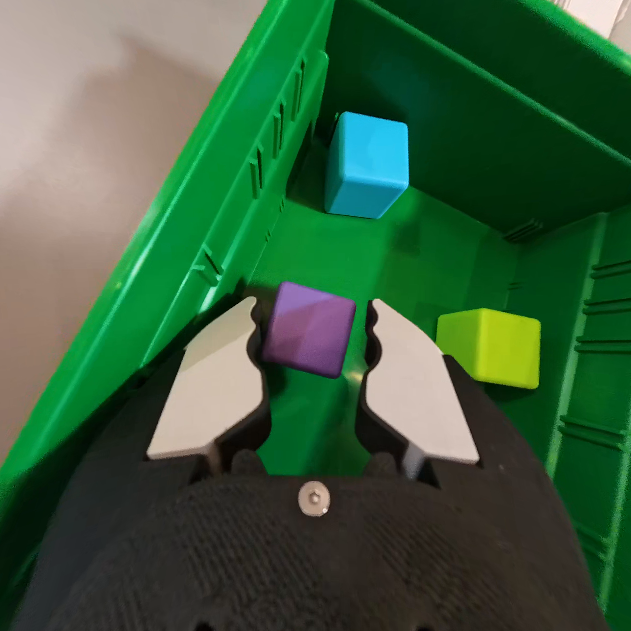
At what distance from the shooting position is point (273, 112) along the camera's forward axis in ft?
0.344

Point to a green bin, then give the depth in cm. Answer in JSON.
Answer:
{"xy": [239, 204], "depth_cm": 11.0}

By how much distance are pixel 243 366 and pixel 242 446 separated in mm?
24

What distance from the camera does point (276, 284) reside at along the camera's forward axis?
174 millimetres

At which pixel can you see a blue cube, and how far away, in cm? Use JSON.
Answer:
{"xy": [368, 167], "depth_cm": 14.7}

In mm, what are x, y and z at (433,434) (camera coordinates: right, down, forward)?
(30, 30, 66)

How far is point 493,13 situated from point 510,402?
0.648ft

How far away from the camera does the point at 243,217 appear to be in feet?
0.395

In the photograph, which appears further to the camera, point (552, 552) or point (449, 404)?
point (449, 404)

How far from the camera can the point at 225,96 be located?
0.252 feet

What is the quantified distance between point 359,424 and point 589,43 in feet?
0.584

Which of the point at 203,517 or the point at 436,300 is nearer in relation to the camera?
the point at 203,517

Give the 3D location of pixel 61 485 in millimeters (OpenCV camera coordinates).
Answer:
(-69, 46, 72)

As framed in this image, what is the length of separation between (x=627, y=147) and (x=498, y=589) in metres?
0.205

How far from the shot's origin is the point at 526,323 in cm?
15.5

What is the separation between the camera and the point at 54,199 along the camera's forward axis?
15.7 centimetres

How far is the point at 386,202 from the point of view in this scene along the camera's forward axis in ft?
0.547

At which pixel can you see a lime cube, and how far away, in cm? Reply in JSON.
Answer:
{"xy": [491, 348], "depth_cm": 14.9}

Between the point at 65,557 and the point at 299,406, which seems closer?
the point at 65,557

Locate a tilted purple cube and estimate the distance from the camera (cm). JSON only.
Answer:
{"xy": [309, 329], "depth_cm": 13.1}

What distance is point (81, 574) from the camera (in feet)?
0.144
